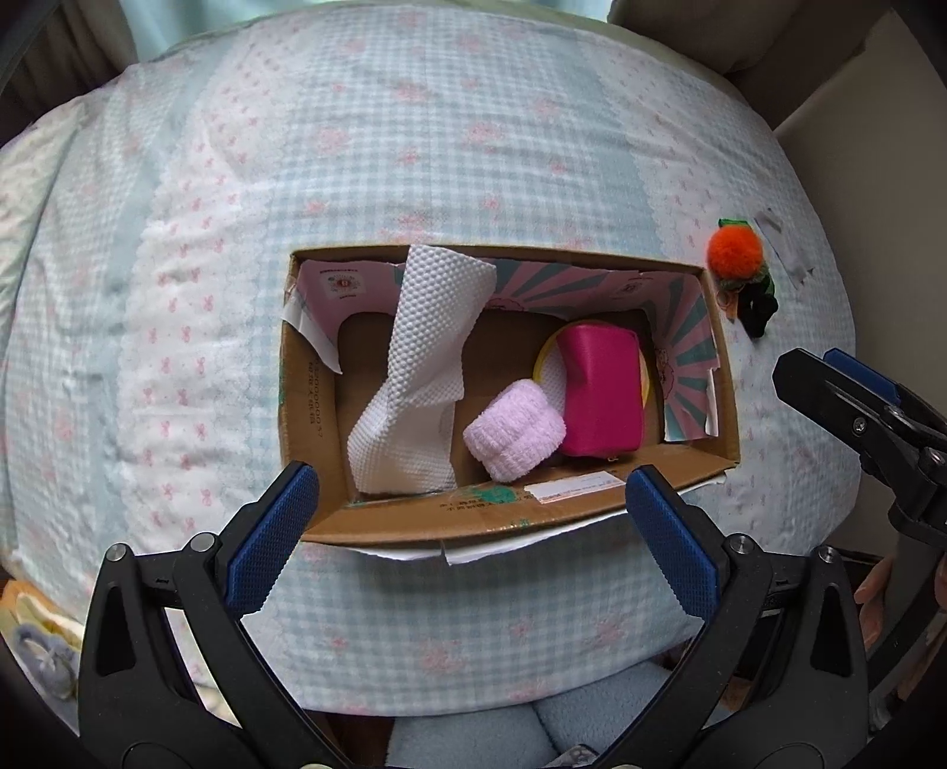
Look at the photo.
### Give three numbers, x, y, z, in millimetres: the position of the magenta leather pouch relative to the camera, with axes x right, y down, z forward.
[96, 38, 258]

### Report the vector from the camera to the orange pom-pom as three numbers in millimetres, with axes x right, y down, z forward.
[308, -134, 336]

### Camera-frame coordinates of the fluffy pink scrunchie (x right, y down, z forward), in millimetres?
[30, 45, 243]

